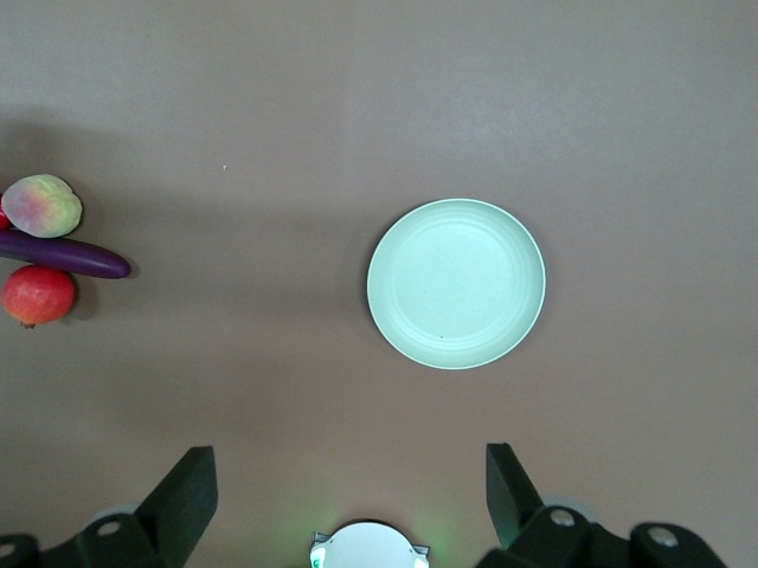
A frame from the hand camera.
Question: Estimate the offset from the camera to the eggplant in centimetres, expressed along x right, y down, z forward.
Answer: (-40.7, -4.0, 58.6)

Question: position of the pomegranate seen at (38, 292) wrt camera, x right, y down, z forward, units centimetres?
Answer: (-43.6, 0.9, 57.6)

